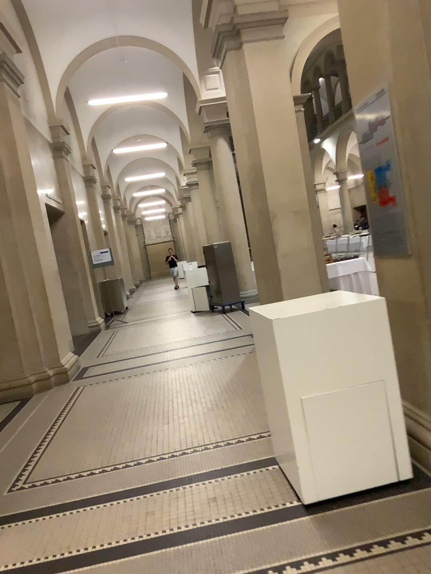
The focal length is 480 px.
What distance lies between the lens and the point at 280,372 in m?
2.43

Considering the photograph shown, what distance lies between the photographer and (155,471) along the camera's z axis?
3.16m

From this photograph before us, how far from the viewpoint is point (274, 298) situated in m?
3.18

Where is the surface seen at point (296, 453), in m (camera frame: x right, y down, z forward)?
(0.41, 0.86, 2.44)

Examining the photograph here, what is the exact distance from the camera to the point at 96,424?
430 cm

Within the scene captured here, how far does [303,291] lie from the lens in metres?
3.17

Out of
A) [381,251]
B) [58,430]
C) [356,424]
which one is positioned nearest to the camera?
[356,424]

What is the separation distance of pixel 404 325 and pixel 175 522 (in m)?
1.68

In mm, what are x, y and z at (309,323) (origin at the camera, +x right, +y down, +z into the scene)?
(470, 189, 2402)

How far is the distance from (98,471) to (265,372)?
148 centimetres

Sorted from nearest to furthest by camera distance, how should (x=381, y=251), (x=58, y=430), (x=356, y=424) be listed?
(x=356, y=424)
(x=381, y=251)
(x=58, y=430)

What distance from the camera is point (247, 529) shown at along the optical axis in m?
2.36

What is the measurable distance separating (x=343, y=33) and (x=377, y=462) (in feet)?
7.70

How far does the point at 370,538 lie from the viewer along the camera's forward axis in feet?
7.00

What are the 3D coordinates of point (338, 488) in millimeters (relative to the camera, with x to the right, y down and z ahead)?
(634, 1053, 2471)

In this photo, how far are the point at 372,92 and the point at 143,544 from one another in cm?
266

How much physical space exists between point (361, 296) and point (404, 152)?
766mm

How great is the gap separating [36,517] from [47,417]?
2041 mm

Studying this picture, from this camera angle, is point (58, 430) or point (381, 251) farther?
point (58, 430)

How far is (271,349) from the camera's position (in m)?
2.51

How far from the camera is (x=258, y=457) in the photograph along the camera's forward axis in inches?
122
